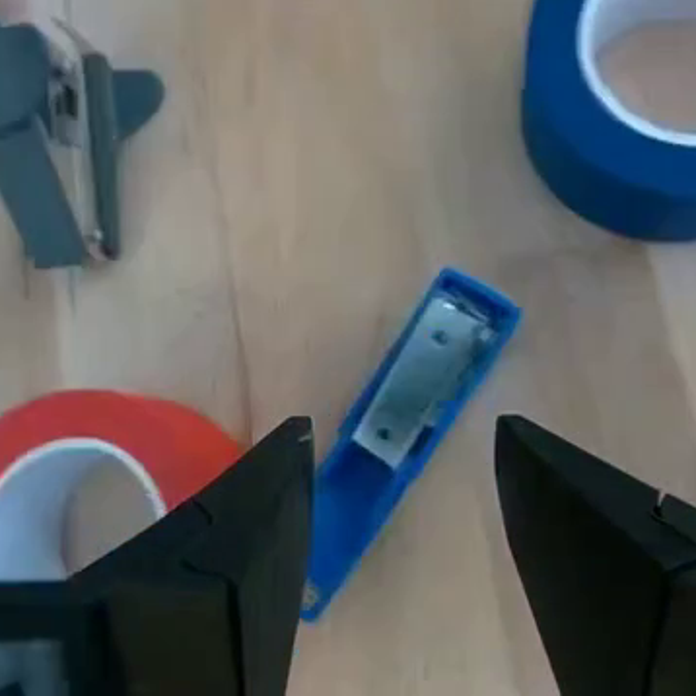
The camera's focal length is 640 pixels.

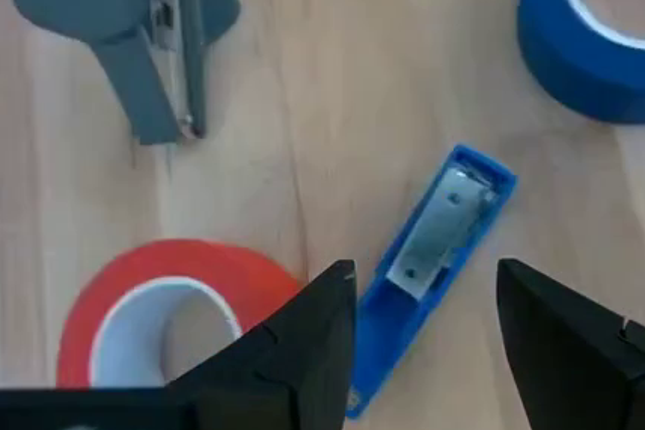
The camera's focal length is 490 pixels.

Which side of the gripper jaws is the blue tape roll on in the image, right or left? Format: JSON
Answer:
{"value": "right"}
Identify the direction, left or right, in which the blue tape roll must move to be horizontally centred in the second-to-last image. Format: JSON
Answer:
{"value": "left"}
